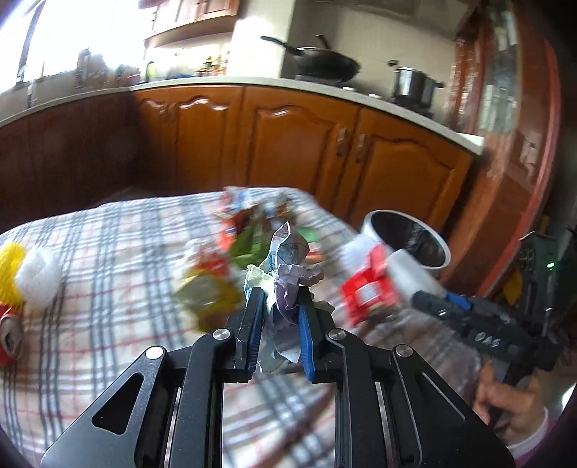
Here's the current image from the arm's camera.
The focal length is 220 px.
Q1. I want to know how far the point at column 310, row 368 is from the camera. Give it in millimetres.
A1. Somewhere near 64mm.

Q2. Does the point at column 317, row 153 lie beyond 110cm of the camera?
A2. no

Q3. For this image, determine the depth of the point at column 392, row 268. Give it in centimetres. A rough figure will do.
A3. That's 20cm.

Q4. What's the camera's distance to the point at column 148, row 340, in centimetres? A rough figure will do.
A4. The point at column 148, row 340 sits about 18cm away.

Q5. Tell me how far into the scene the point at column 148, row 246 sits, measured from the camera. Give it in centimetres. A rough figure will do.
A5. The depth is 29cm.

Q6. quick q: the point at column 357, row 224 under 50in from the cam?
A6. yes

